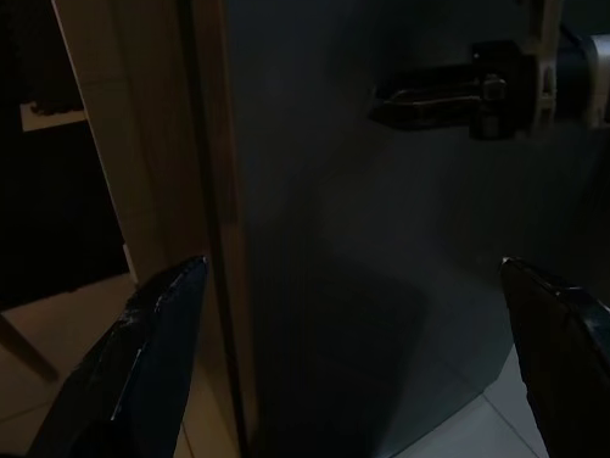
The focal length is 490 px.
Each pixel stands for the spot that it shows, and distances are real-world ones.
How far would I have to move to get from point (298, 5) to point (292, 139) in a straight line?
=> 9.5cm
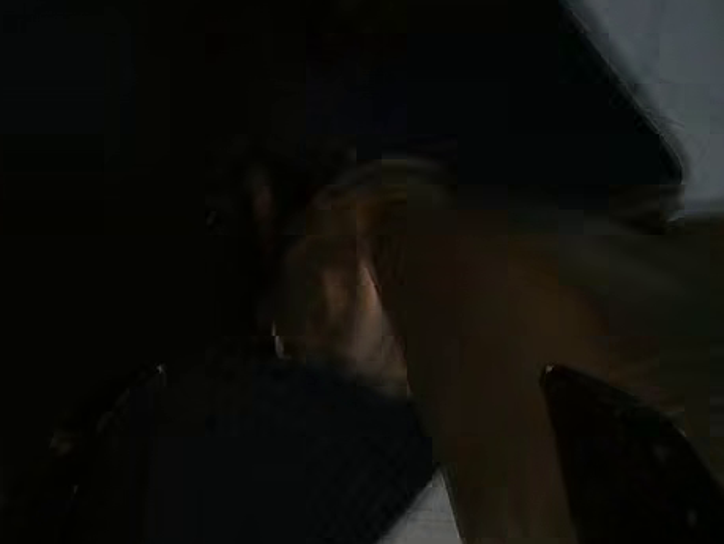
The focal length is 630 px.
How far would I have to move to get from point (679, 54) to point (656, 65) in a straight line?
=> 4.2cm
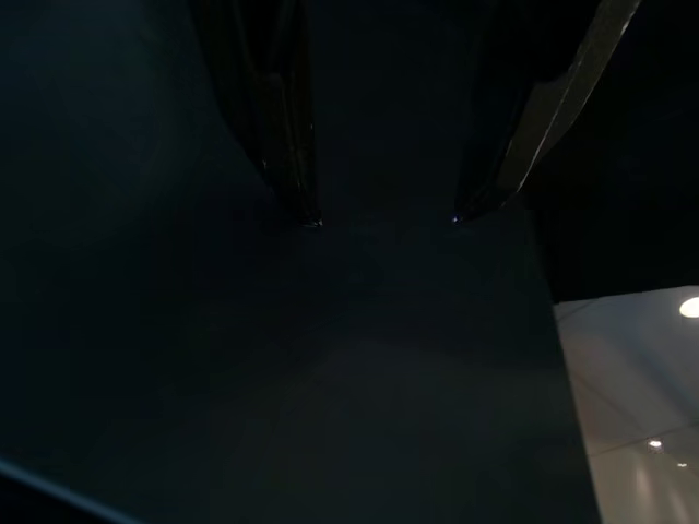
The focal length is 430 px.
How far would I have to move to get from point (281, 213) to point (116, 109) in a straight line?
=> 4.3cm
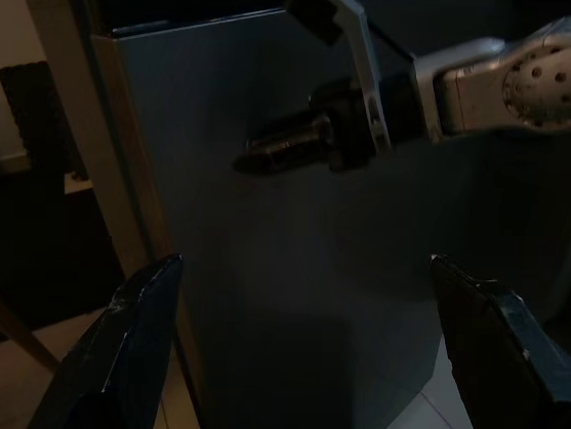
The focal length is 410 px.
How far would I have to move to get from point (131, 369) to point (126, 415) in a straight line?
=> 0.7cm
